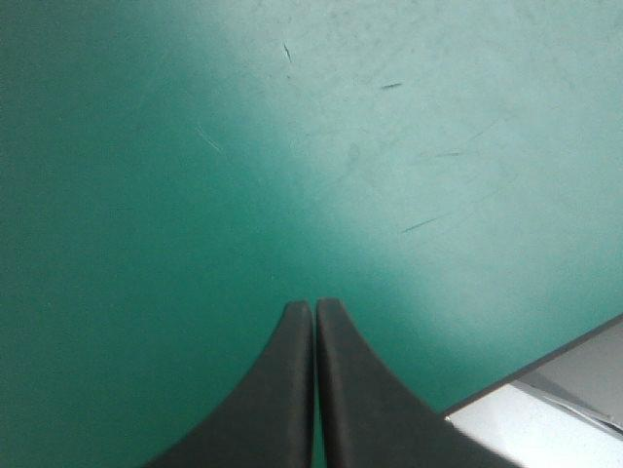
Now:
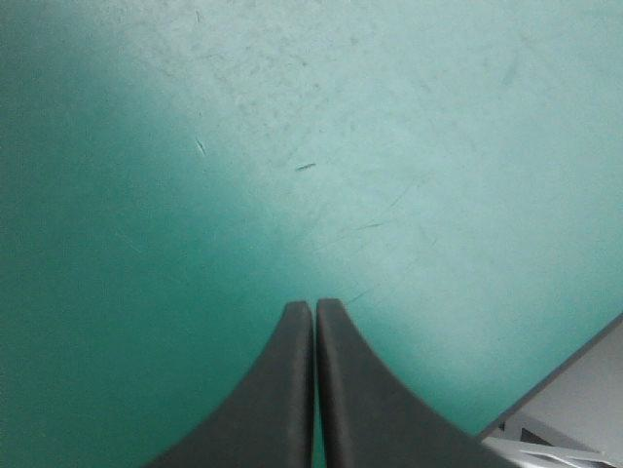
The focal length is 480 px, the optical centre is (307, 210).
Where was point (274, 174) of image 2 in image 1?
[359, 89]
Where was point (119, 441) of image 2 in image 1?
[181, 321]
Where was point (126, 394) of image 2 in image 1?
[191, 280]
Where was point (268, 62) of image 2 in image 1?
out of view
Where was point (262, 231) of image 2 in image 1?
[339, 145]
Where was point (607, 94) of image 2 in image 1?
out of view
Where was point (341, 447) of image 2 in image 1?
on the gripper
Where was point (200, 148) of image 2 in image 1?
[285, 53]
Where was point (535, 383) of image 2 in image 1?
[591, 327]
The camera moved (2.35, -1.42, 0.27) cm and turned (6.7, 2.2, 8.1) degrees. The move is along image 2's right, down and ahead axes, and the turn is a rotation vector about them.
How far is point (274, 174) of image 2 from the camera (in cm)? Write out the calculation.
Match in image 1: (359, 89)
Lens distortion: small
Without the rotation = (359, 89) rotated by (-6.7, -2.2, -8.1) degrees = (326, 143)
Disparity in x = 326 − 274 = 52 px
Pixels from centre = 326 − 307 = 19 px
Depth = (focal length × move right − pixels from centre × move ahead) ÷ disparity = (480 × 2.35 − 19 × 0.27) ÷ 52 = (1128 − 5.13) ÷ 52 = 1122.87 ÷ 52 = 21.6 cm
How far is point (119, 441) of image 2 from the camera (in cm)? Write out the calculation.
Match in image 1: (181, 321)
Lens distortion: small
Without the rotation = (181, 321) rotated by (-6.7, -2.2, -8.1) degrees = (178, 403)
Disparity in x = 178 − 119 = 59 px
Pixels from centre = 178 − 307 = -129 px
Depth = (focal length × move right − pixels from centre × move ahead) ÷ disparity = (480 × 2.35 − (-129) × 0.27) ÷ 59 = (1128 − (-34.83)) ÷ 59 = 1162.83 ÷ 59 = 19.7 cm
